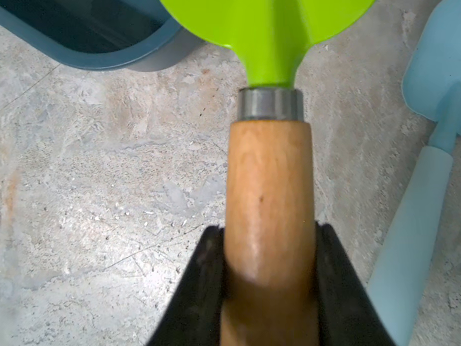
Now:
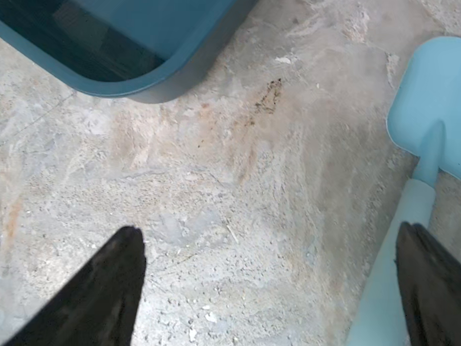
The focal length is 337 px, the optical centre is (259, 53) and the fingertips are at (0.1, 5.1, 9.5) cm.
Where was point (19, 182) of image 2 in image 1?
[15, 155]
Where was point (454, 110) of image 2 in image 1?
out of view
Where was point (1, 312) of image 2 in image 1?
[8, 284]
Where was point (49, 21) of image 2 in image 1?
out of view
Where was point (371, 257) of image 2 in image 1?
[383, 225]
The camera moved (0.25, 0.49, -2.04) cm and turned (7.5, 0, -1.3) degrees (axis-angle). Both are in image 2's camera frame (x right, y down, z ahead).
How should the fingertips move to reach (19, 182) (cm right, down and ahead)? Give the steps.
Match in image 1: (15, 155)
Lens distortion: small
Without the rotation = (15, 155) rotated by (-7.5, 0, 1.3) degrees = (0, 199)
Shift in x = 0 − 19 = -19 px
Pixels from centre = 0 − 259 = -259 px
Depth = (focal length × move right − pixels from centre × move ahead) / shift = (337 × 0.25 − (-259) × (-2.04)) / (-19) = (84.25 − 528.36) / (-19) = -444.11 / (-19) = 23.4 cm
Right of the camera ≈ -16.7 cm
Down from the camera ≈ 8.4 cm
Offset = (right, down, depth) − fingertips = (-16.7, 8.4, 23.4) − (0.1, 5.1, 9.5) = (-16.8, 3.3, 13.9) cm
Between the fingers? no
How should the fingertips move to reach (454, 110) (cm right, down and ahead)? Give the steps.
Match in image 1: out of view, so can't triangulate
Depth ≈ 22.3 cm
Right of the camera ≈ 12.9 cm
Down from the camera ≈ 3.6 cm
Offset = (right, down, depth) − fingertips = (12.9, 3.6, 22.3) − (0.1, 5.1, 9.5) = (12.8, -1.5, 12.8) cm
Between the fingers? no
